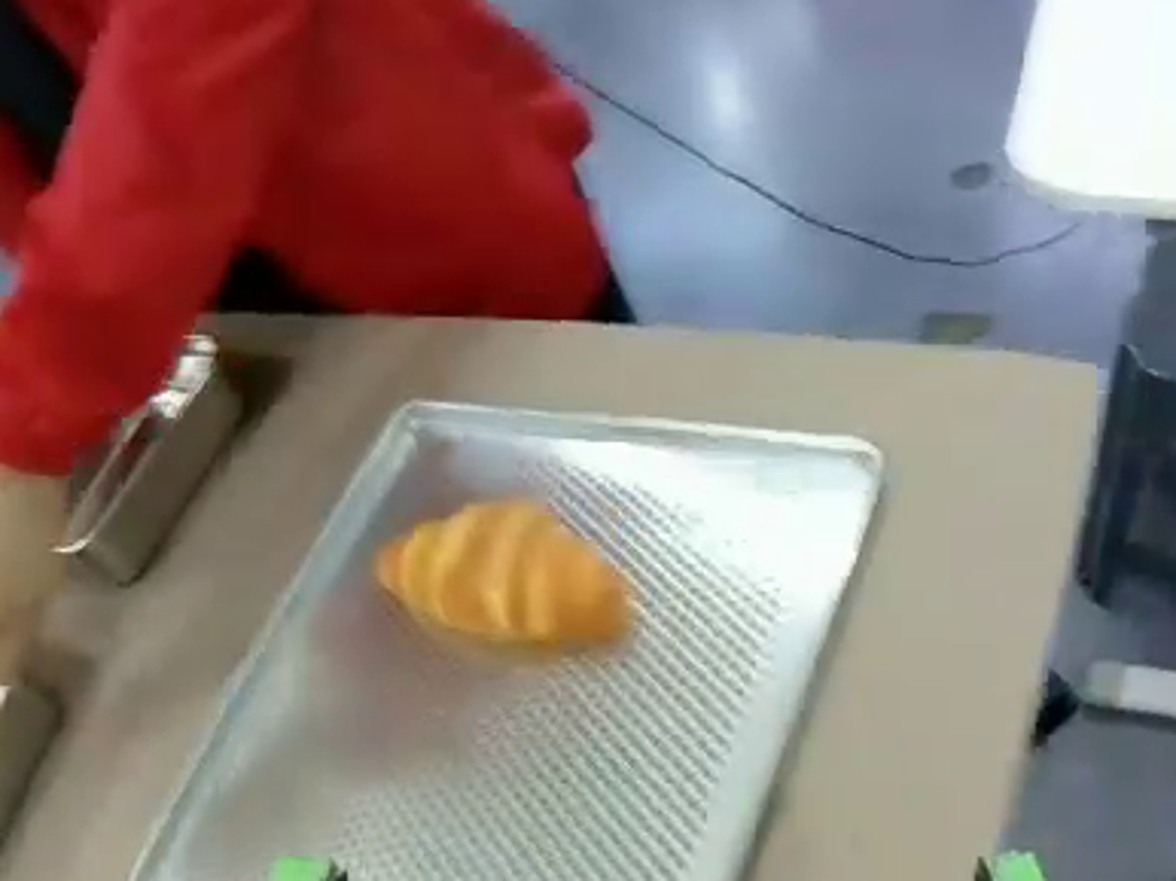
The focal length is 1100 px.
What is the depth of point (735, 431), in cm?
56.9
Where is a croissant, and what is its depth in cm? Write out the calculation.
Location: (498, 571)
Opposite edges: (502, 501), (502, 641)
Span in pixels = 641 - 501 = 140 px
Physical span ≈ 6.9 cm
Distance = focal length × physical span / span in pixels = 1100 × 6.9 / 140 = 54.2 cm
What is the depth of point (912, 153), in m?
2.103
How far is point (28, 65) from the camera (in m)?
0.540
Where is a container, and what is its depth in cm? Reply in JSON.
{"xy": [141, 480], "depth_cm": 65.0}
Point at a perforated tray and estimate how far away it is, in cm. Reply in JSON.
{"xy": [540, 821], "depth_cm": 48.7}
